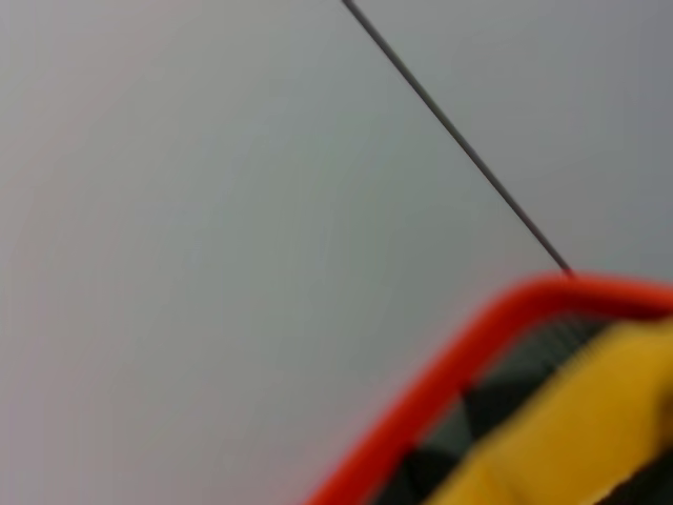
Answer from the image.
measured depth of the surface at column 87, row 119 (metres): 0.34
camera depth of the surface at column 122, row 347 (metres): 0.36
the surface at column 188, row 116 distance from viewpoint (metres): 0.35
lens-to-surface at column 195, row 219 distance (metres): 0.36
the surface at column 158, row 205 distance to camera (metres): 0.35
